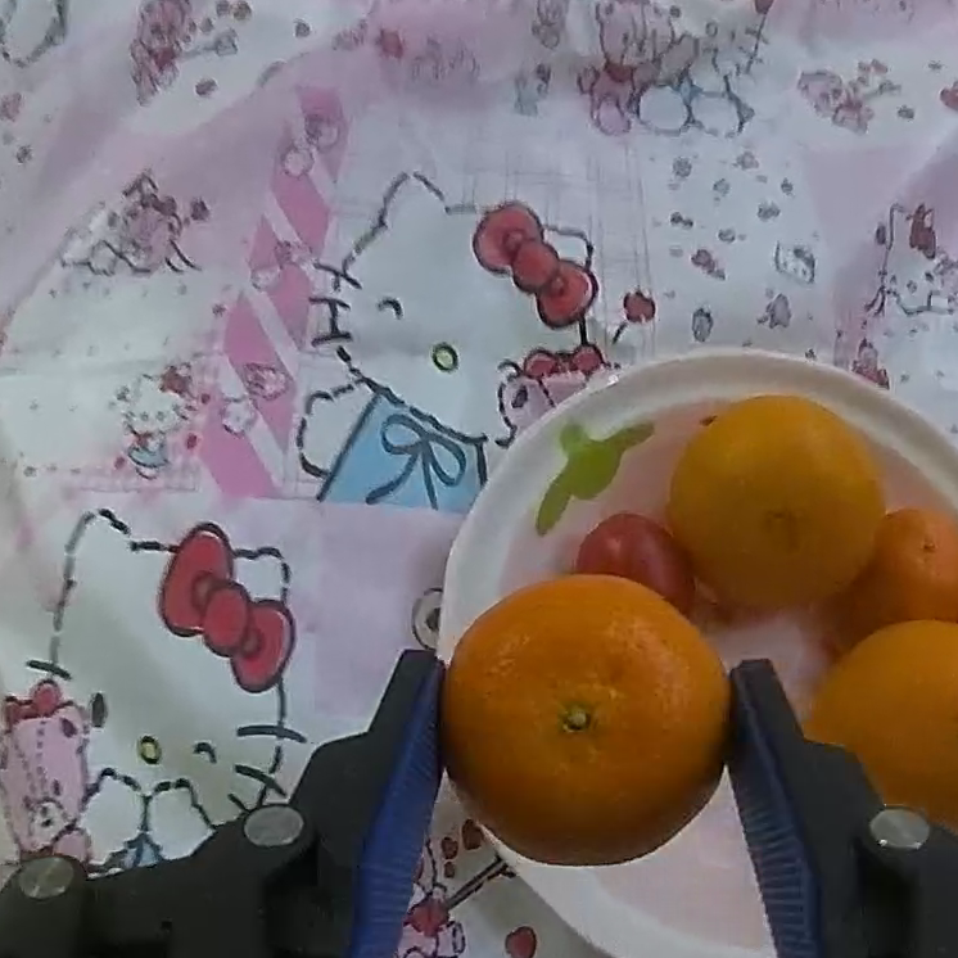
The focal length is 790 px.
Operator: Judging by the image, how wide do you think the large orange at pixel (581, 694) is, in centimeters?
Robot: The estimated width of the large orange at pixel (581, 694) is 4.0 centimeters.
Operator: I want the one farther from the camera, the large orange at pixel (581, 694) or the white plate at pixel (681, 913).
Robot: Comparing the large orange at pixel (581, 694) with the white plate at pixel (681, 913), the object at greater depth is the white plate.
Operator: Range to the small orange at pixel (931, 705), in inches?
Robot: In this image, the depth of the small orange at pixel (931, 705) is roughly 7.2 inches.
